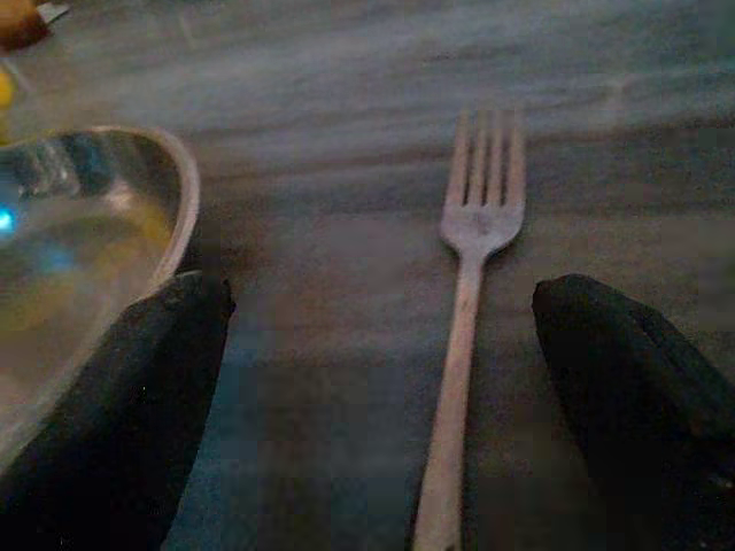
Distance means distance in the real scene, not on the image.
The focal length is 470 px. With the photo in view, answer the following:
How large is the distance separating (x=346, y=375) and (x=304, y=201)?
6.8 cm

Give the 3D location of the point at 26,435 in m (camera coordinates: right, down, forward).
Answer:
(-0.040, 0.020, 0.055)

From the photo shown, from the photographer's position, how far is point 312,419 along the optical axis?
10.1 cm

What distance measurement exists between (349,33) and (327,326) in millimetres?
188

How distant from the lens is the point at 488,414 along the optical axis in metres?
0.09

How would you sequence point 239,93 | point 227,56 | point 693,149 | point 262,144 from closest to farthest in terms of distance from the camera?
point 693,149 < point 262,144 < point 239,93 < point 227,56

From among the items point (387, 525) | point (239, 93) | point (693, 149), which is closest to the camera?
point (387, 525)

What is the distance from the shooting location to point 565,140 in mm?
144

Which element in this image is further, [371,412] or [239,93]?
[239,93]

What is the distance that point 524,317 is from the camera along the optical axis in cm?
10.6

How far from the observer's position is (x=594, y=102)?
0.15 m

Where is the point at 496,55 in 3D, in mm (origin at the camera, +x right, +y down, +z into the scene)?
(53, -88, 192)

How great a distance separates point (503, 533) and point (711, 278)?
0.07 m

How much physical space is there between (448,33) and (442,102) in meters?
0.06

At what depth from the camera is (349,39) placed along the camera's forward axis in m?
0.24

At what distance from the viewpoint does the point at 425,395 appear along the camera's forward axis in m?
0.10

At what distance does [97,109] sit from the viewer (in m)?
0.26

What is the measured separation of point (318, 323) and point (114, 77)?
0.843 feet

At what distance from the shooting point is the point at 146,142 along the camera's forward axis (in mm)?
151

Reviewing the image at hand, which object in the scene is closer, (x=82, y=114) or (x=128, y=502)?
(x=128, y=502)

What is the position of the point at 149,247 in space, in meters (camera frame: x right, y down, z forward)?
(-0.071, -0.007, 0.150)

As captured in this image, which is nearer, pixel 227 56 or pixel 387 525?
pixel 387 525

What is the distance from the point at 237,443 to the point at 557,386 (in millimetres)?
68
